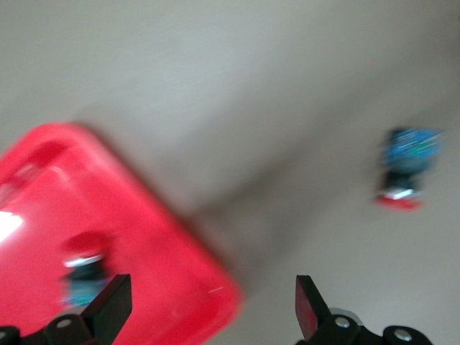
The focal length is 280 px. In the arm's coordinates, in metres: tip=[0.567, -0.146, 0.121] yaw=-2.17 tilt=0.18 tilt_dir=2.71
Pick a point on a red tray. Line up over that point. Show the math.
Red tray: at (66, 188)
Spot straight below the gripper: (217, 204)
Gap right in the picture ≈ -0.147 m
Gap up in the picture ≈ 0.023 m
Picture right, in the arm's axes = (cos(yaw), sin(yaw)) = (cos(-2.17), sin(-2.17)) = (-0.564, -0.826)
Picture up, in the arm's axes = (-sin(yaw), cos(yaw)) = (0.826, -0.564)
Move = gap right × picture right + gap up × picture up = -0.147 × (-0.564, -0.826) + 0.023 × (0.826, -0.564) = (0.102, 0.108) m
New position = tip + move = (0.567, -0.146) + (0.102, 0.108) = (0.669, -0.038) m
Length of the move = √(0.102² + 0.108²) = 0.149 m
Lined up already (within 0.02 m)? 0.149 ≥ 0.02, so no
